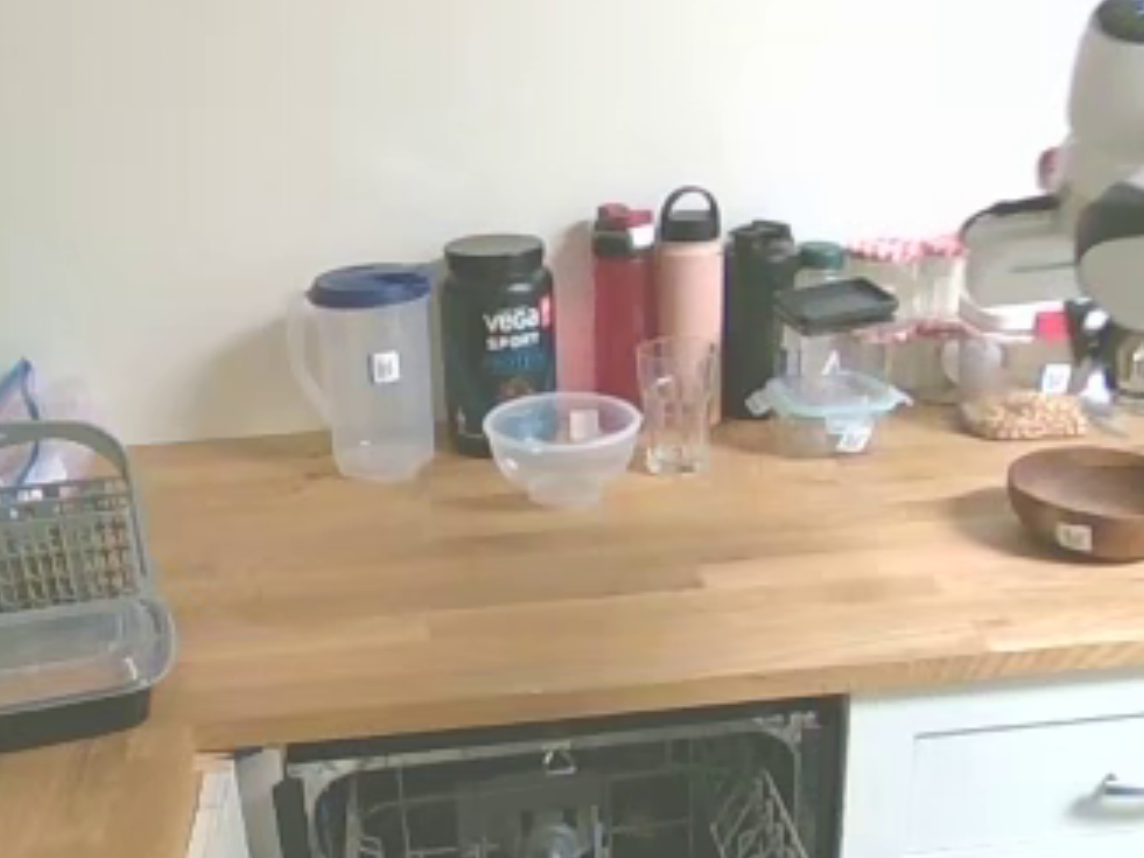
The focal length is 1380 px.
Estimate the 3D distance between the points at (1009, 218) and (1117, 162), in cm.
10.7
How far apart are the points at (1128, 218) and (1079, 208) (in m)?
0.138
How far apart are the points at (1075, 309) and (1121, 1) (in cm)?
26.9
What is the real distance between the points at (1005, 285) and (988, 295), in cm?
1.5
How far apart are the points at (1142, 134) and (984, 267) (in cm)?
16.3
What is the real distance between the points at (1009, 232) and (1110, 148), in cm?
11.8
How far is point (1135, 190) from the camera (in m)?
0.789
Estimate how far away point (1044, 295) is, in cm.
100.7
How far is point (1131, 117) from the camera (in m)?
0.829
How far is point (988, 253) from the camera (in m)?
0.973
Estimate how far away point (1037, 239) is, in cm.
95.9
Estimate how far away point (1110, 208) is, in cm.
79.3
